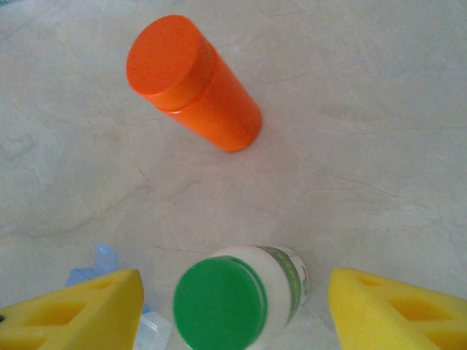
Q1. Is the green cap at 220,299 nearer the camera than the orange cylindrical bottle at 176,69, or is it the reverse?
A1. the green cap

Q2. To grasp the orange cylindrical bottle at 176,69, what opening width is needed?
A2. about 4.7 cm

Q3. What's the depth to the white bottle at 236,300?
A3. about 11.4 cm

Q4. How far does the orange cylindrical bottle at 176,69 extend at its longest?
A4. about 11.3 cm

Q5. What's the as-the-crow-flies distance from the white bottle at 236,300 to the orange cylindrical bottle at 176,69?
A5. about 11.7 cm

